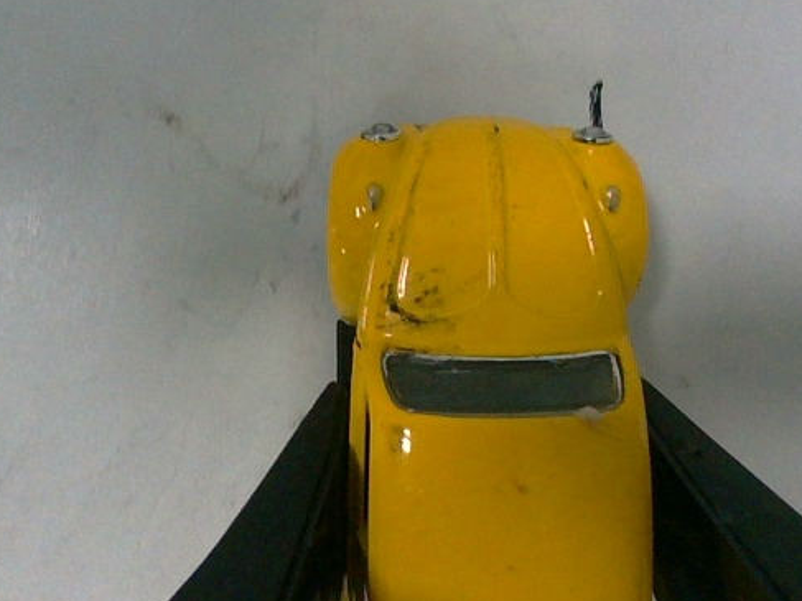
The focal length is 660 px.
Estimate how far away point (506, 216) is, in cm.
8.5
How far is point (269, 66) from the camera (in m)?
0.109
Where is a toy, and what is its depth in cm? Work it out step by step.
Pixel: (494, 391)
Opposite edges: (354, 364), (632, 360)
Size in pixels = √((632 - 354)² + (364 - 360)²) = 278 px
Real size ≈ 3.5 cm
Depth = focal length × real size / size in pixels = 660 × 3.5 / 278 = 8.3 cm
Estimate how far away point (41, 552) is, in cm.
10.3
